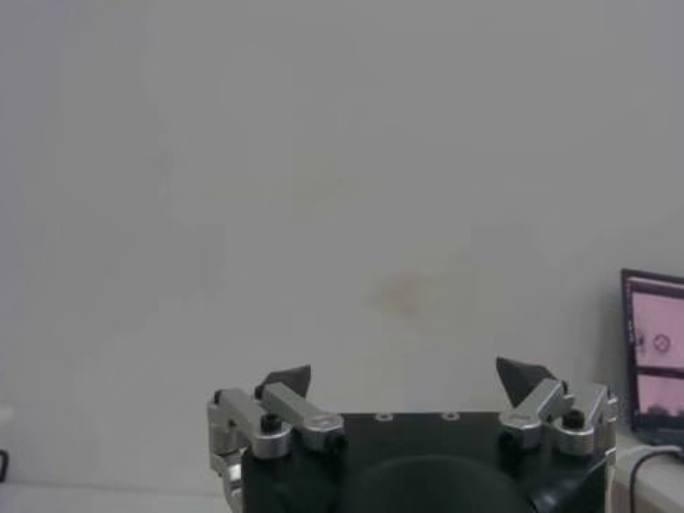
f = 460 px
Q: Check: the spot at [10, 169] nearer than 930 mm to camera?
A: Yes
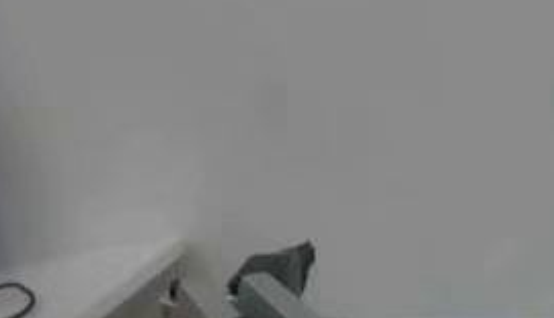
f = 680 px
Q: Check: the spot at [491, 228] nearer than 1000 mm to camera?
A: Yes
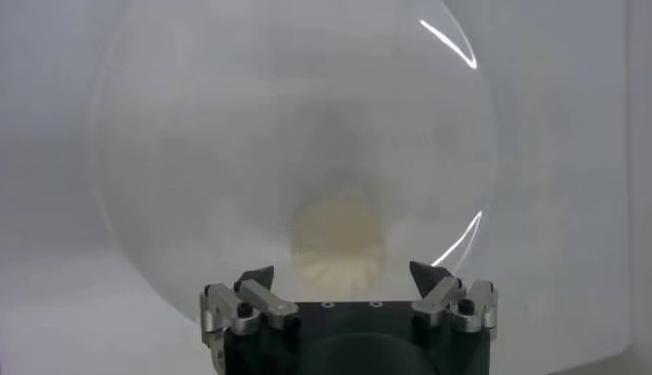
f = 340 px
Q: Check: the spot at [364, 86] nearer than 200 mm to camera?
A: No
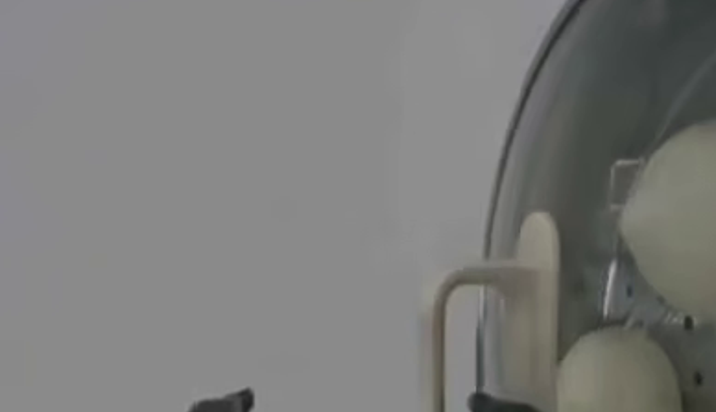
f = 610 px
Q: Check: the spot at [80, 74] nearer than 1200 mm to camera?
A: Yes
